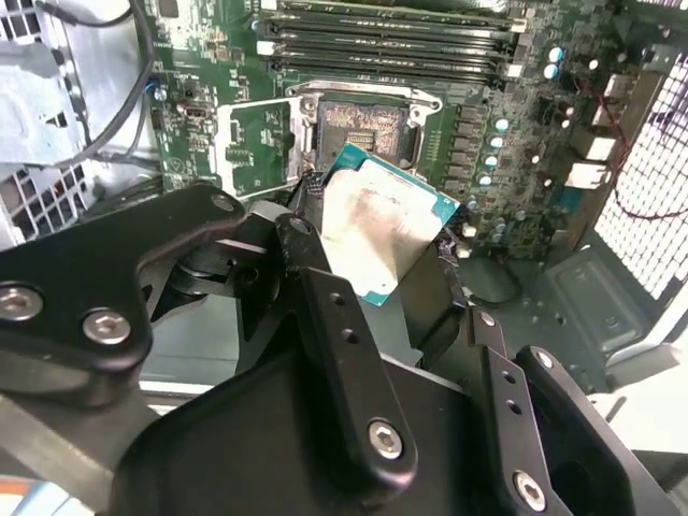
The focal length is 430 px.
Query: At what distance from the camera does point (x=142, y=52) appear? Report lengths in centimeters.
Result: 26.2 centimeters
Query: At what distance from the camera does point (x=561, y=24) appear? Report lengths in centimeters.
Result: 25.1 centimeters
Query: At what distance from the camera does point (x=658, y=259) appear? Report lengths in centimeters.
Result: 23.0 centimeters
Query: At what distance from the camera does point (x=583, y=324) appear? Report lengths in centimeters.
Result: 25.5 centimeters
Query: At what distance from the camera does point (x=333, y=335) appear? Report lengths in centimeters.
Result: 7.6 centimeters
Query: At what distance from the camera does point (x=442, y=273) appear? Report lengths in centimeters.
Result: 13.6 centimeters
